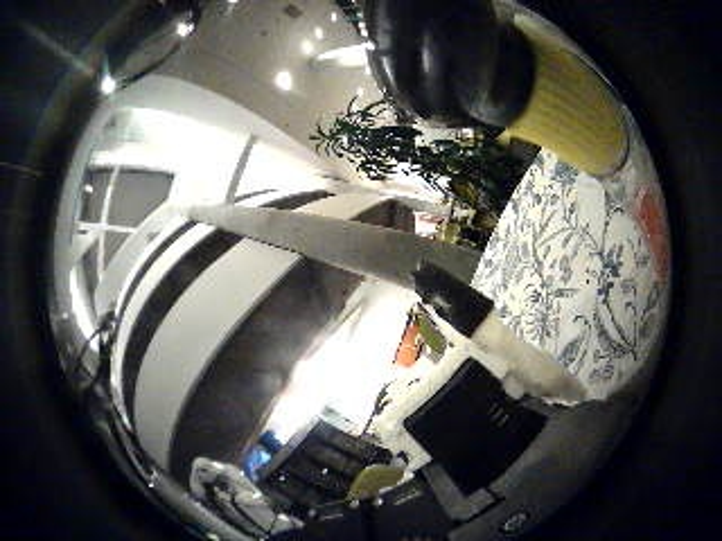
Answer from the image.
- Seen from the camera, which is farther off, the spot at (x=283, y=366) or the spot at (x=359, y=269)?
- the spot at (x=283, y=366)
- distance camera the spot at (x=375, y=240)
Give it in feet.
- 6.0 feet
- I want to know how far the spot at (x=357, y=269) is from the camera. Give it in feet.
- 6.1 feet
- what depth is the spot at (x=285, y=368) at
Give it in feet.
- 8.0 feet
